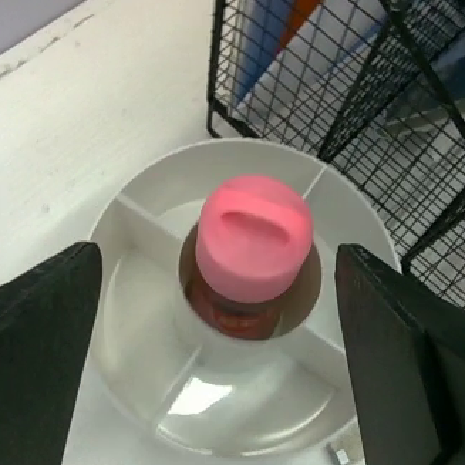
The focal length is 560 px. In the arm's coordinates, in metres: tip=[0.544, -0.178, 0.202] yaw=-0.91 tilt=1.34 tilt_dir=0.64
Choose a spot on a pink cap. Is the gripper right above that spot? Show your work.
Pink cap: pixel (255, 228)
Going straight down, the gripper lands at: (206, 317)
Offset right in the image ≈ 0.014 m
Offset up in the image ≈ 0.022 m
Image right, in the arm's axes = (cos(yaw), sin(yaw)) = (cos(-0.91), sin(-0.91)) = (0.614, -0.790)
Image up, in the arm's axes = (-sin(yaw), cos(yaw)) = (0.790, 0.614)
Move = offset right × image right + offset up × image up = 0.014 × (0.614, -0.790) + 0.022 × (0.790, 0.614) = (0.026, 0.002) m
Target = tip + move = (0.544, -0.178) + (0.026, 0.002) = (0.570, -0.176) m
Length of the move = √(0.026² + 0.002²) = 0.026 m
Lined up (within 0.02 m)? 0.026 ≥ 0.02, so no
